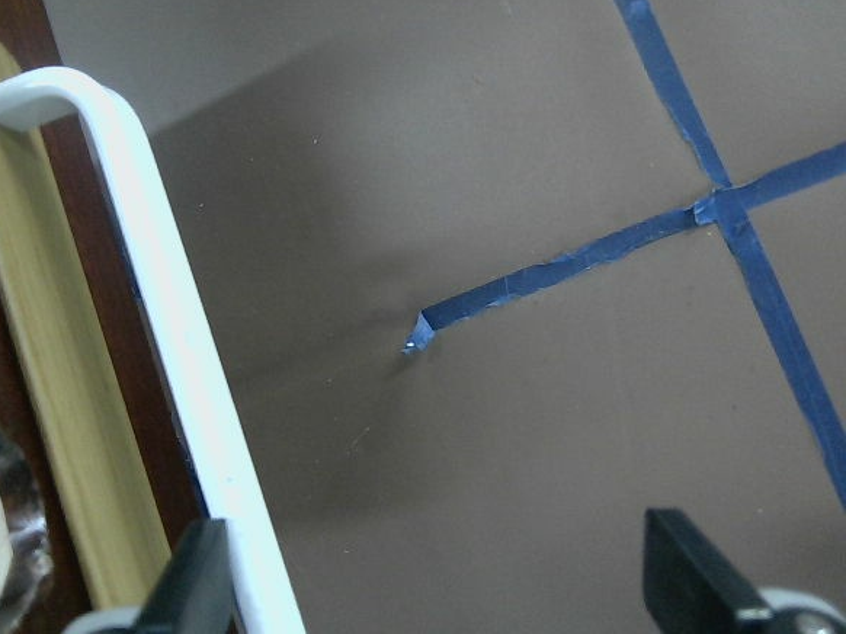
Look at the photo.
(1) how far forward along the gripper's pointing direction is the white bar handle relative to the finger tips
Measure in inches.
Solution: Around 0.3 inches.
(2) Which direction, left or right, aligns the end effector with the white bar handle?
Solution: Left.
(3) Along the gripper frame's vertical axis, how far is the white bar handle from where the gripper points? Measure in inches.
Solution: Up by 4.1 inches.
